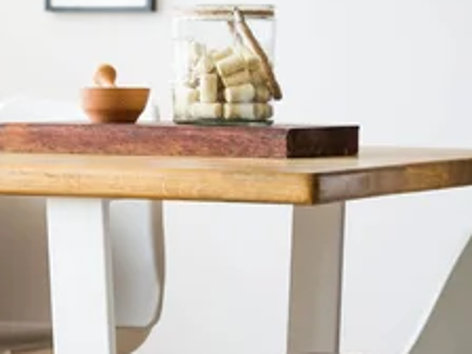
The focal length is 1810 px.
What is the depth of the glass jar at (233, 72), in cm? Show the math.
Edge pixels: (228, 6), (229, 123)
Actual size ≈ 14.8 cm
Size in the image = √((229 − 228)² + (123 − 6)²) = 117 px
Depth = focal length × actual size ÷ size in the image = 1810 × 14.8 ÷ 117 = 229.0 cm
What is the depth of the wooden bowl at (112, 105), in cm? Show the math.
Edge pixels: (82, 103), (147, 104)
Actual size ≈ 8.7 cm
Size in the image = √((147 − 82)² + (104 − 103)²) = 65 px
Depth = focal length × actual size ÷ size in the image = 1810 × 8.7 ÷ 65 = 242.3 cm
